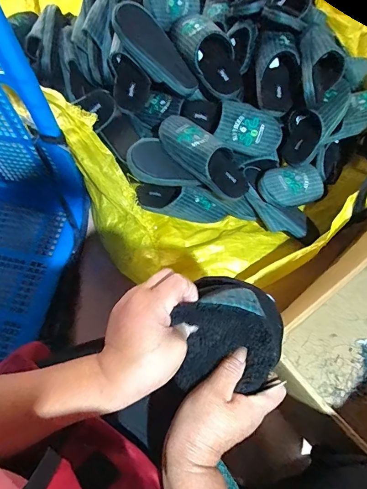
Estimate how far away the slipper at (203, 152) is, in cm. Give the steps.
Edges: (162, 122), (247, 192)
Real size parallel to the image plane ≈ 26.4 cm
Apparent size = √((247 − 162)² + (192 − 122)²) = 110 px
Focal length ≈ 350 px
Depth = focal length × real size ÷ apparent size = 350 × 26.4 ÷ 110 = 84.0 cm
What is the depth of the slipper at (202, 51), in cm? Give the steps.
Edges: (179, 18), (234, 99)
Real size parallel to the image plane ≈ 24.3 cm
Apparent size = √((234 − 179)² + (99 − 18)²) = 98 px
Depth = focal length × real size ÷ apparent size = 350 × 24.3 ÷ 98 = 86.8 cm
